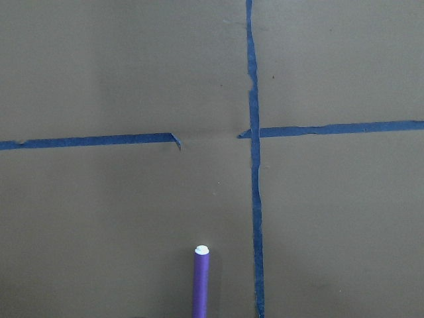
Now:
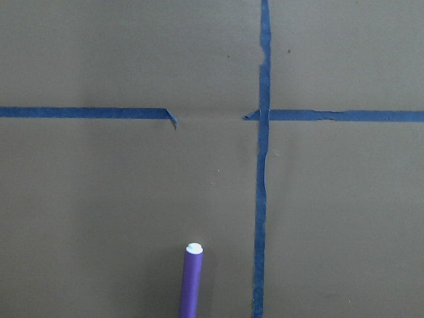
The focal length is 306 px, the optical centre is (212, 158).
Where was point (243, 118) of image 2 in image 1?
[237, 137]
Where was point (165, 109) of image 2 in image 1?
[170, 133]
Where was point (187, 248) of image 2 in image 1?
[196, 250]
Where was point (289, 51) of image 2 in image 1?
[273, 77]
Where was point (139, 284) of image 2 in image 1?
[157, 282]
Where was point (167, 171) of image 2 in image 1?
[175, 185]
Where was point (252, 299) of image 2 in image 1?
[254, 292]
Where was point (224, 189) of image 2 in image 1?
[225, 198]
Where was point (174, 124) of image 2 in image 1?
[178, 146]
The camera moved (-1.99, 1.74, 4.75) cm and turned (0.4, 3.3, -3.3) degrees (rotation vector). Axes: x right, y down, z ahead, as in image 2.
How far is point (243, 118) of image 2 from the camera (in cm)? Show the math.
In image 1: (237, 137)
Lens distortion: small
Corrected for the turn = (237, 137) rotated by (-0.4, -3.3, 3.3) degrees = (220, 140)
Disparity in x = 220 - 243 = -23 px
Pixels from centre = 220 - 212 = 8 px
Depth = (focal length · move right - pixels from centre · move ahead) / disparity = (306 · (-1.99) - 8 · 4.75) / (-23) = (-608.94 - 38) / (-23) = -646.94 / (-23) = 28.1 cm
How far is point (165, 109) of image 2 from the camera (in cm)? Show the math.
In image 1: (170, 133)
Lens distortion: small
Corrected for the turn = (170, 133) rotated by (-0.4, -3.3, 3.3) degrees = (153, 132)
Disparity in y = 132 - 109 = 23 px
Pixels from centre = 132 - 158 = -26 px
Depth = (focal length · move down - pixels from centre · move ahead) / disparity = (306 · 1.74 - (-26) · 4.75) / 23 = (532.44 - (-123.5)) / 23 = 655.94 / 23 = 28.5 cm
